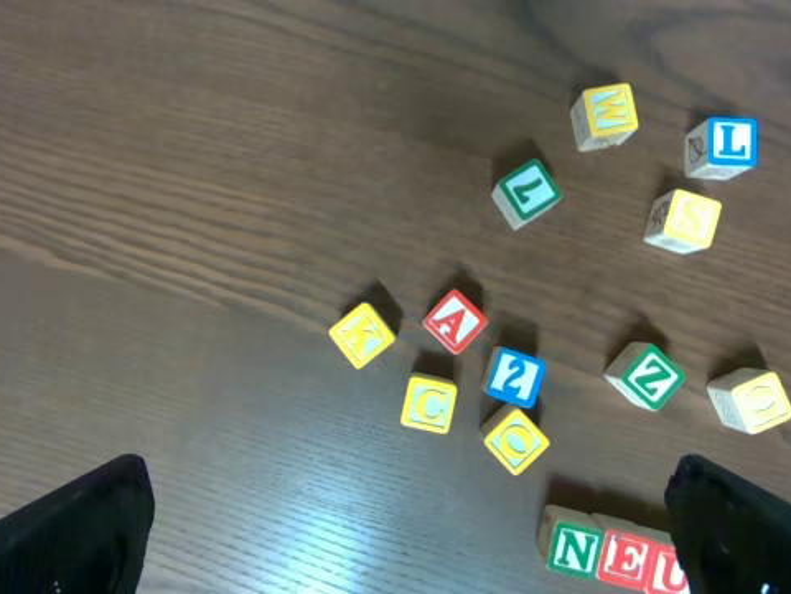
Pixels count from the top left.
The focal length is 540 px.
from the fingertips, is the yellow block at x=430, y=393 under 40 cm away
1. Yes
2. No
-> 1
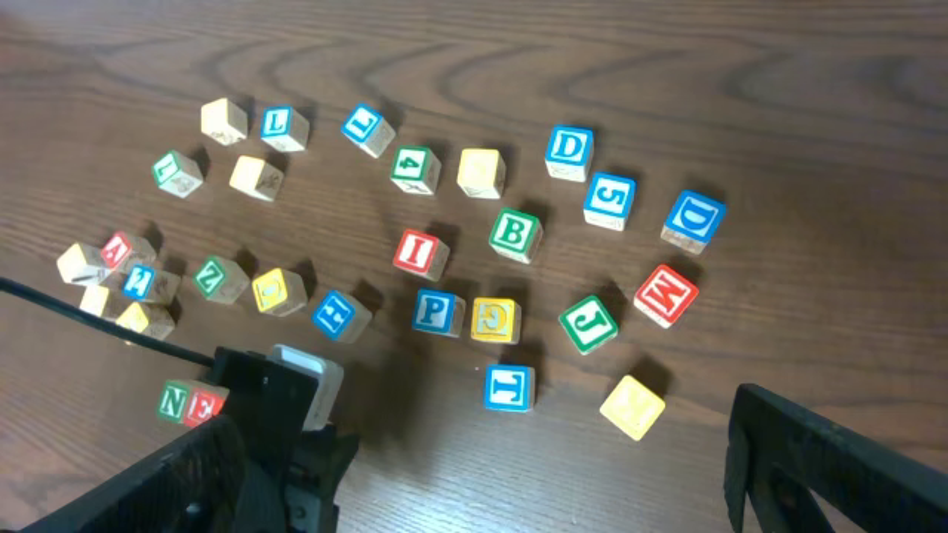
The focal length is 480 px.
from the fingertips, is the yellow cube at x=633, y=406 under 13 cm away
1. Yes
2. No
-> 2
